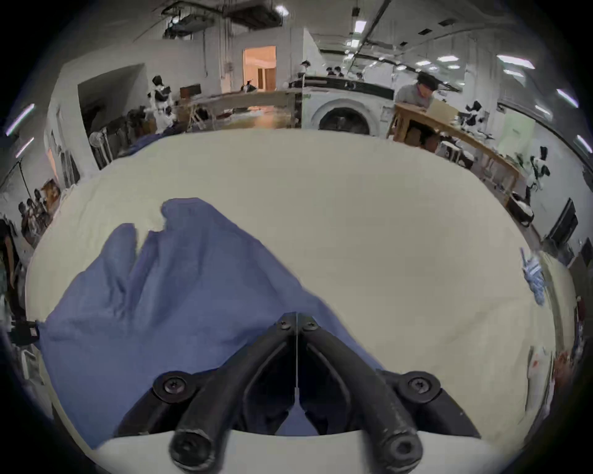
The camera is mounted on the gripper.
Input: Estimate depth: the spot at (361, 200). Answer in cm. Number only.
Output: 28.4
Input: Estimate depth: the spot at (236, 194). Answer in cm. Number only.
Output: 28.8
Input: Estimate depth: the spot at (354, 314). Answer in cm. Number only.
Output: 15.4
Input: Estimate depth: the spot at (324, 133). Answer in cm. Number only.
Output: 61.3
